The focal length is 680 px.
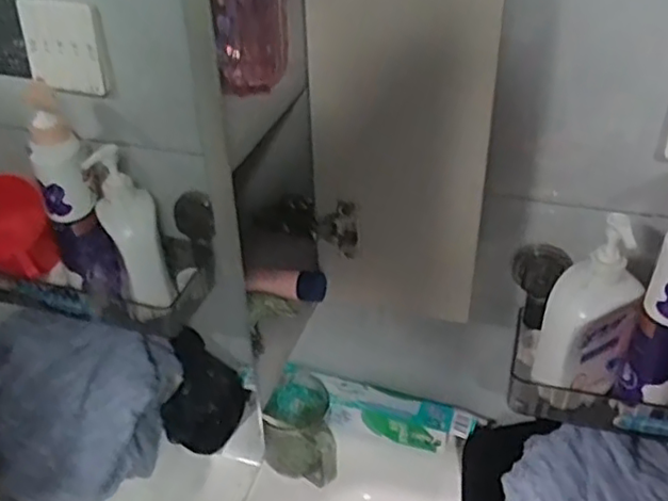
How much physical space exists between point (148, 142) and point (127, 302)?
6.98 inches

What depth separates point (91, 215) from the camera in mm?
709

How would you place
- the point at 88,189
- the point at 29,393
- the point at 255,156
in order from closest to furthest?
the point at 255,156 → the point at 88,189 → the point at 29,393

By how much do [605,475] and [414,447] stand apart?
9.74 inches

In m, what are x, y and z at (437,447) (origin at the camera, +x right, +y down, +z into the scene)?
(0.121, 0.229, 0.795)

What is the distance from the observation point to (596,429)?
62.7 centimetres

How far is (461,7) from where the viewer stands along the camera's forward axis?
0.52 metres

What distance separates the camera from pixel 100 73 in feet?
2.32

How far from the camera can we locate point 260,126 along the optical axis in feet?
1.96

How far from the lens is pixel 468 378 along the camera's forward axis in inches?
31.61

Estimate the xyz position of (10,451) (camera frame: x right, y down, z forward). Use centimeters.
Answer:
(-35.6, 22.1, 75.7)

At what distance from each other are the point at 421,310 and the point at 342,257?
0.312ft

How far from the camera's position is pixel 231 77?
0.49 meters

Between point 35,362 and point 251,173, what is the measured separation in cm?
36.2

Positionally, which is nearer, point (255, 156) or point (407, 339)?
point (255, 156)

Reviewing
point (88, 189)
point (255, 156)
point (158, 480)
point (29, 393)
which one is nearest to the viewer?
point (255, 156)

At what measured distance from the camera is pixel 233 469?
85.1 centimetres

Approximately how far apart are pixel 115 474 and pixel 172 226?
11.00 inches

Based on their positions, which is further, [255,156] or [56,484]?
[56,484]

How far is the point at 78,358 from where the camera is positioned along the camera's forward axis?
2.516 ft

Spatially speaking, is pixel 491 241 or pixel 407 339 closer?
pixel 491 241

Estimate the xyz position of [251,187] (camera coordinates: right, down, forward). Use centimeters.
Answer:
(-7.6, -5.8, 63.2)

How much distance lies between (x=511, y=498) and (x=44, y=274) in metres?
0.55
